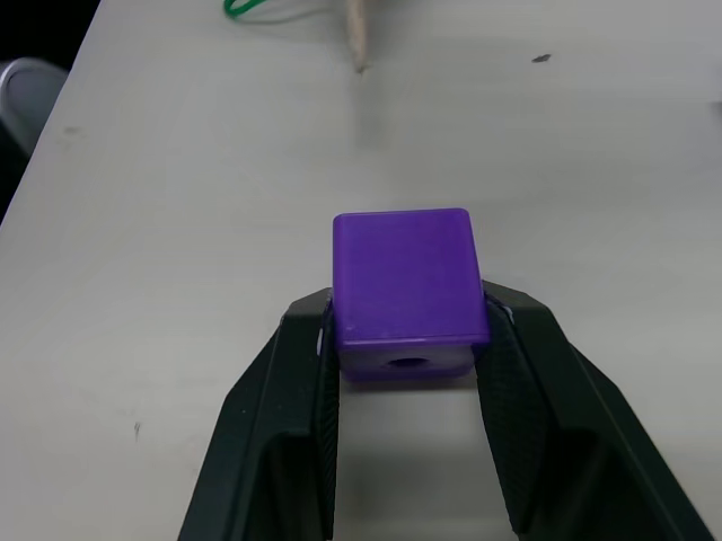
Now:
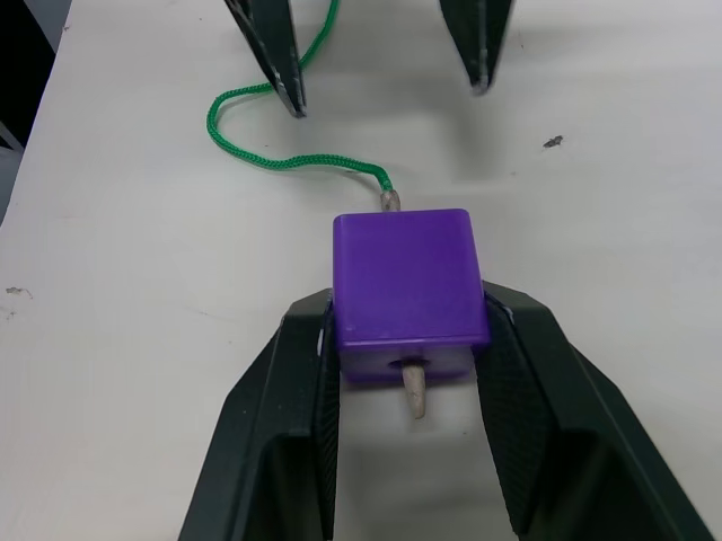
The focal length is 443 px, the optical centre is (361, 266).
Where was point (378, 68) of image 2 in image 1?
out of view
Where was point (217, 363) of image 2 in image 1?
[214, 194]
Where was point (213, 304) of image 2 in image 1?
[217, 153]
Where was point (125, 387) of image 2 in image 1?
[139, 205]
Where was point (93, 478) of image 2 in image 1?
[105, 264]
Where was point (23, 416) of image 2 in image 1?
[56, 218]
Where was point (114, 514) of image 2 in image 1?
[119, 289]
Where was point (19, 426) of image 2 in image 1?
[53, 224]
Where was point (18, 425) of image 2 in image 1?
[52, 223]
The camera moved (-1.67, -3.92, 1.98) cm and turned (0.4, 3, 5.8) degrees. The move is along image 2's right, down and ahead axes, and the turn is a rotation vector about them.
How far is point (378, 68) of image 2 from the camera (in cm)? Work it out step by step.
In image 1: out of view, so can't triangulate
Estimated depth ≈ 15.7 cm
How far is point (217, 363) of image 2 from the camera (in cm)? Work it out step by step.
In image 1: (214, 194)
Lens distortion: small
With the camera's turn undone = (214, 194) rotated by (-0.4, -3, -5.8) degrees = (181, 212)
Shift in y = 212 - 363 = -151 px
Pixels from centre = 212 - 266 = -54 px
Depth = (focal length · move down - pixels from centre · move ahead) / shift = (443 · (-3.92) - (-54) · 1.98) / (-151) = (-1736.56 - (-106.92)) / (-151) = -1629.64 / (-151) = 10.8 cm
